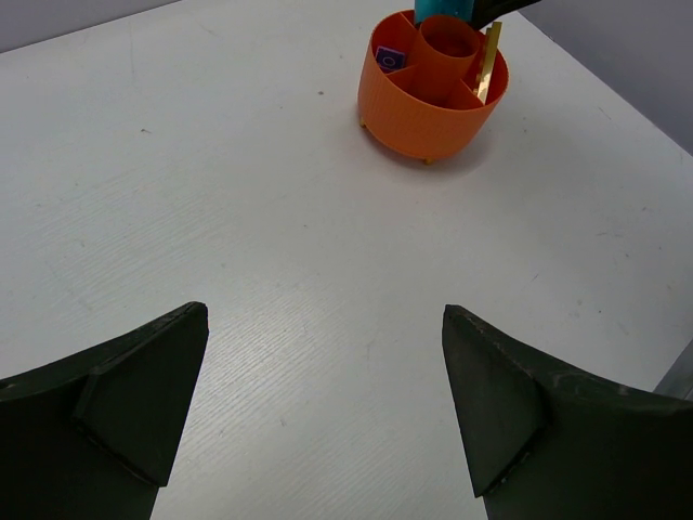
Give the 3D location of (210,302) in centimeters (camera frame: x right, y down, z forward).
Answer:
(-11.5, 3.5, 38.3)

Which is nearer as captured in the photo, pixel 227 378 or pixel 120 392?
pixel 120 392

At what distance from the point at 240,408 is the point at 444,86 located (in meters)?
0.368

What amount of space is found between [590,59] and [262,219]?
1.967 ft

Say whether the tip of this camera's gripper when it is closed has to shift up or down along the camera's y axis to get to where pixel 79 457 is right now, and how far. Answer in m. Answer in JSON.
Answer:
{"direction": "down", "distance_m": 0.019}

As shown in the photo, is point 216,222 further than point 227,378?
Yes

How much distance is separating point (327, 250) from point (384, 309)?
8.1 centimetres

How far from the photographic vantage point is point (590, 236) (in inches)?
19.38

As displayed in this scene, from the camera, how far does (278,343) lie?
0.377 meters

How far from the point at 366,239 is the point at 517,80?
355 mm

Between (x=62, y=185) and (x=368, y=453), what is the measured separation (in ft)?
1.237

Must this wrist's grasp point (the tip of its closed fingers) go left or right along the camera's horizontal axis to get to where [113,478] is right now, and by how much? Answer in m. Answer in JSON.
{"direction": "left", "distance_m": 0.043}

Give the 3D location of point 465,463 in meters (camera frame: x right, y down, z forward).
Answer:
(0.108, 0.170, 0.361)

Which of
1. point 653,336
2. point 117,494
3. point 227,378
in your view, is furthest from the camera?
point 653,336

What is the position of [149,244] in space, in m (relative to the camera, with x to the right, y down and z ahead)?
(-0.176, -0.019, 0.396)

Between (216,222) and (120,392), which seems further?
(216,222)

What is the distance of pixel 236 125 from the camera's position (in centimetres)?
47.4

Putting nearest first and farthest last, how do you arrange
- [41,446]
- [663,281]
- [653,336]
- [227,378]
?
[41,446], [227,378], [653,336], [663,281]

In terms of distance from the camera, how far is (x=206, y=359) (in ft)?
1.185

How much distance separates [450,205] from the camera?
1.566ft

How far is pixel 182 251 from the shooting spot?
0.399 metres

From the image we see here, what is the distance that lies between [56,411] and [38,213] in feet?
1.310

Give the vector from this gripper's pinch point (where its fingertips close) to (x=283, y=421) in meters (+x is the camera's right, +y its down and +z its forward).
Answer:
(-0.040, 0.113, 0.201)

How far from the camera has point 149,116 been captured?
1.505 ft

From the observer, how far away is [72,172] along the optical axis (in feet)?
1.359

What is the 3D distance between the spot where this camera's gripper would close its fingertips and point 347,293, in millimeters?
261

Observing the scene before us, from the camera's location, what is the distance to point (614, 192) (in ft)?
1.739
